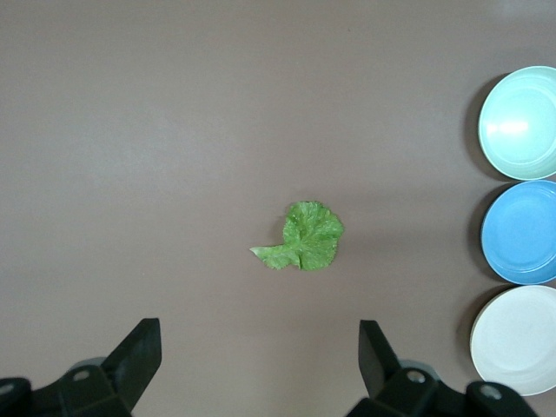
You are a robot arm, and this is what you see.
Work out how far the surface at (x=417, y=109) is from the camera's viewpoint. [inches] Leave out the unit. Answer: 23.9
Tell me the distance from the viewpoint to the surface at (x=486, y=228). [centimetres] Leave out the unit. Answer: 62.5
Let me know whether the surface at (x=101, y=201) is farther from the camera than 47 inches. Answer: no
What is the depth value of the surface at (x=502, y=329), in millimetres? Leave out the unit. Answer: 660
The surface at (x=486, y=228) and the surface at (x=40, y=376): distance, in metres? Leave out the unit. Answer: 0.892
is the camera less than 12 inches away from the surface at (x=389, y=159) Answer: no
